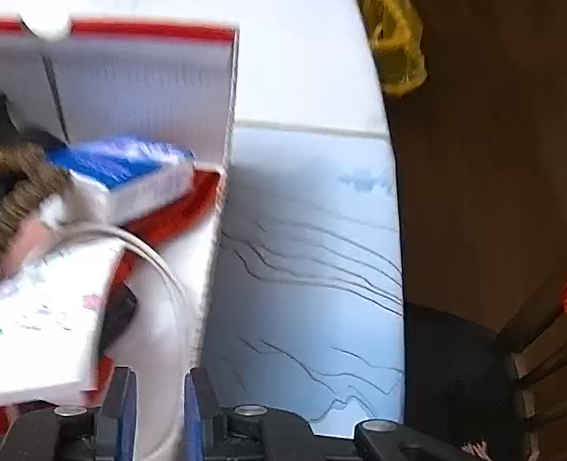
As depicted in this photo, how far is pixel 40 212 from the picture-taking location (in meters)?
0.250

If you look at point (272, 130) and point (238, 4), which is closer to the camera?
point (272, 130)

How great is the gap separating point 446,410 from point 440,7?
4.895 ft

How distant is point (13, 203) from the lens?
230mm

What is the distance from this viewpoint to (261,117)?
392mm

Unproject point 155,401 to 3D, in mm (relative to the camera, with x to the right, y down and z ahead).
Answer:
(-60, 83, 274)

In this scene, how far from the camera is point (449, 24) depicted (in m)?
1.709

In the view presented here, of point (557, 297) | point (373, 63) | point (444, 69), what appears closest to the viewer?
point (373, 63)

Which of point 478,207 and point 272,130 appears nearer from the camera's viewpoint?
point 272,130

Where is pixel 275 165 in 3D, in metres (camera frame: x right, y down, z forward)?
(-0.004, -0.040, 0.370)

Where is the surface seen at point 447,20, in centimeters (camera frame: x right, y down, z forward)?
(53.2, -64.2, 172.1)

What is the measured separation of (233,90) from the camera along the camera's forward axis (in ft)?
1.006

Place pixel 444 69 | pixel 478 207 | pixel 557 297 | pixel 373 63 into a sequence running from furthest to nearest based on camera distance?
1. pixel 444 69
2. pixel 478 207
3. pixel 557 297
4. pixel 373 63

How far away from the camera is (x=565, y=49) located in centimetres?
175.2

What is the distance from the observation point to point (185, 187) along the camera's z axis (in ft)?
1.059

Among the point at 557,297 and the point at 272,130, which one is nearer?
the point at 272,130

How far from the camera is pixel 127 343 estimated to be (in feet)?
0.950

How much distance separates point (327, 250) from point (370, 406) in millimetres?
94

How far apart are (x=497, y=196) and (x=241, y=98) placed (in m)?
1.077

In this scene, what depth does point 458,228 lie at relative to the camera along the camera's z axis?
1.264 metres

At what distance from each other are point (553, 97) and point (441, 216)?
2.145 ft

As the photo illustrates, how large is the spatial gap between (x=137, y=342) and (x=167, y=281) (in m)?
0.037

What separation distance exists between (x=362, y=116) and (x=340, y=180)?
6.2 centimetres
